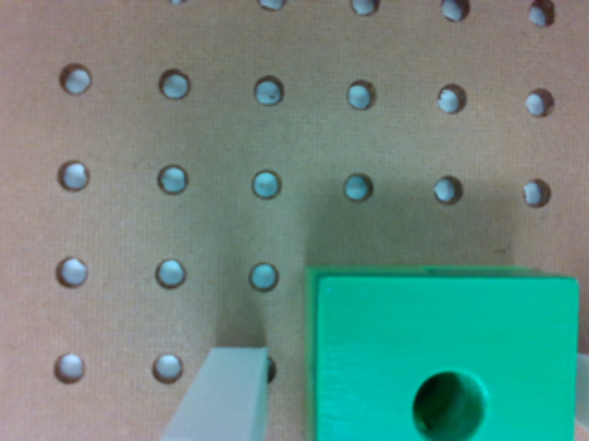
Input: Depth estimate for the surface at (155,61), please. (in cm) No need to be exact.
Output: About 15 cm.
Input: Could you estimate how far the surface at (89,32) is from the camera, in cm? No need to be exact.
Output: About 15 cm.
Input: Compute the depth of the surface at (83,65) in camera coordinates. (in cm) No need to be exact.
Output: About 15 cm.
